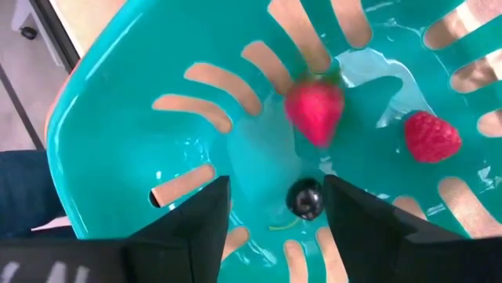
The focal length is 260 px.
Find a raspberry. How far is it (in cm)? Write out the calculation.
Pixel: (431, 135)
Edge pixels: (418, 111), (442, 159)
Size in pixels = √((442 − 418)² + (159 − 111)²) = 54 px
Physical size ≈ 2.8 cm
Depth = focal length × physical size ÷ size in pixels = 260 × 2.8 ÷ 54 = 13.5 cm
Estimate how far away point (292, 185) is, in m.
0.171
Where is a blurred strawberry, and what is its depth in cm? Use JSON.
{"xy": [314, 110], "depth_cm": 14.8}
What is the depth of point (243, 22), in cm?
10.9
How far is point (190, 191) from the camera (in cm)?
18.8
